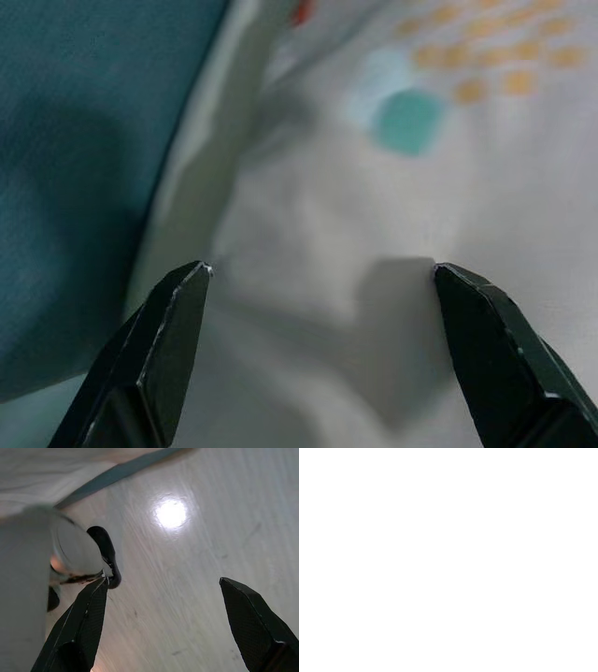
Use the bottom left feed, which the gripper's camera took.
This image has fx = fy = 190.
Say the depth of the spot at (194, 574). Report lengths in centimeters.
The depth is 60.9 centimeters.
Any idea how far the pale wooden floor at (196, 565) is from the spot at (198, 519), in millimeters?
approx 144 millimeters
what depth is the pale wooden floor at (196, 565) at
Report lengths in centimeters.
60.4 centimeters.
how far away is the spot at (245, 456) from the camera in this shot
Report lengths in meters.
Close to 0.569 meters.
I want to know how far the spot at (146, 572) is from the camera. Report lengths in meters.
Around 0.593 meters.
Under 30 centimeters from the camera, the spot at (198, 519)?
No.
